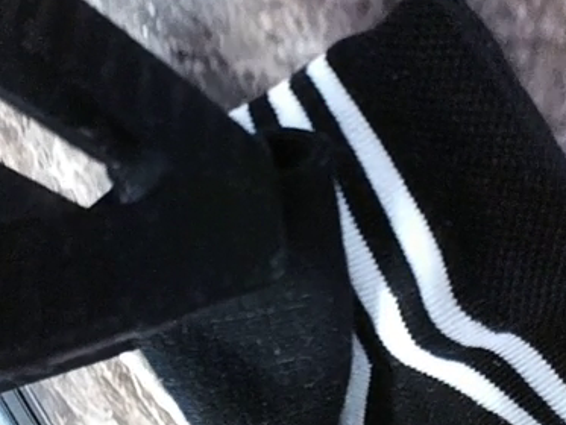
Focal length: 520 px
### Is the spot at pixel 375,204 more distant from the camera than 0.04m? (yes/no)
yes

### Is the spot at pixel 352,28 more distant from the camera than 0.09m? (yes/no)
no

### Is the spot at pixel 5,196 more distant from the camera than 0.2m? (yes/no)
no

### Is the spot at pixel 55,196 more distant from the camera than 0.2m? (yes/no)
no

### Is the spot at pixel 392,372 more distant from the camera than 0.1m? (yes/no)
no

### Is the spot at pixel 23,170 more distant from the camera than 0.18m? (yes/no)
no

